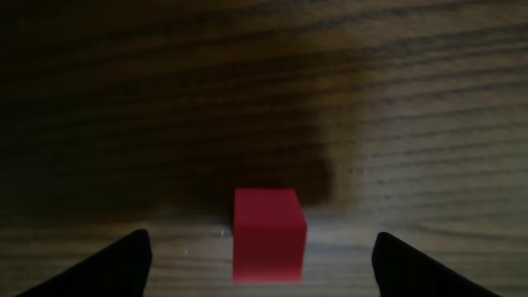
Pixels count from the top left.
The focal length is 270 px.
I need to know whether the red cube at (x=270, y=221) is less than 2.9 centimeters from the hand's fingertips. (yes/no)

yes

